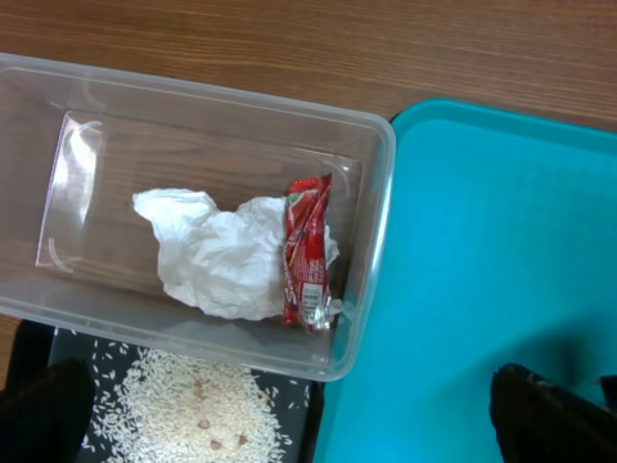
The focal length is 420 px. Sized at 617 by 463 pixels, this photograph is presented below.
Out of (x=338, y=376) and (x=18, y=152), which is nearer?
(x=338, y=376)

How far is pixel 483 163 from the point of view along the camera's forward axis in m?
0.378

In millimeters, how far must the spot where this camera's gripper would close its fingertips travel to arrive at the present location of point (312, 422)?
306

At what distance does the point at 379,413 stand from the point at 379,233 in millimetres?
186

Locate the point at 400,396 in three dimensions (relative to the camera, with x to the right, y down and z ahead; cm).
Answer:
(8.2, 14.7, 37.4)

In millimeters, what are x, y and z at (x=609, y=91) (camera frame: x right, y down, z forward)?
(268, -124, 377)

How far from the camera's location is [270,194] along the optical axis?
0.384m

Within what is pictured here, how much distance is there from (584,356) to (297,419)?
25.7cm

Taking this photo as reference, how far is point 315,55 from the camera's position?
0.388 metres

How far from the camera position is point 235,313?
1.149 ft

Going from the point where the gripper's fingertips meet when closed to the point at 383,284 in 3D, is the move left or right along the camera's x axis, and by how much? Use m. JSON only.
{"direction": "right", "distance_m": 0.071}

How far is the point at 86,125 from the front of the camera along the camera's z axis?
392 mm

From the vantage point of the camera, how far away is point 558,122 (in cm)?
36.8

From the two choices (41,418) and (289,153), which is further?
(289,153)

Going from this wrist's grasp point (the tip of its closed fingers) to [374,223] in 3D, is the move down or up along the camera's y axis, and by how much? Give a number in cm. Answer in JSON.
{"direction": "up", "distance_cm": 3.9}

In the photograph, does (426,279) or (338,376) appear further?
(426,279)

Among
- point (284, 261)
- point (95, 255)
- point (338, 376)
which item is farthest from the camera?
point (95, 255)

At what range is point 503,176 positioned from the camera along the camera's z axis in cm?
37.7

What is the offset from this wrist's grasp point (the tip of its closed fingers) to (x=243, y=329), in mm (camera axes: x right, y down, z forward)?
(-50, 49, 254)

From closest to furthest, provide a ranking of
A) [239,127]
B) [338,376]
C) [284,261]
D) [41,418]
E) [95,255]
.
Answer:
[41,418], [338,376], [284,261], [239,127], [95,255]

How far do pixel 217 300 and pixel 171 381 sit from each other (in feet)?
0.333

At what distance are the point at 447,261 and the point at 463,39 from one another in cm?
20.3

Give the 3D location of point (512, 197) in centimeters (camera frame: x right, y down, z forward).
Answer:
(18.1, -3.0, 37.6)

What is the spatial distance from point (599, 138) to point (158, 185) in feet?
1.300

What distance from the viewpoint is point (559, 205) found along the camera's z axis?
0.375 meters

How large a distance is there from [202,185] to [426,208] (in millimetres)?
206

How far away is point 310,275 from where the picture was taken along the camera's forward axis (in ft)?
1.119
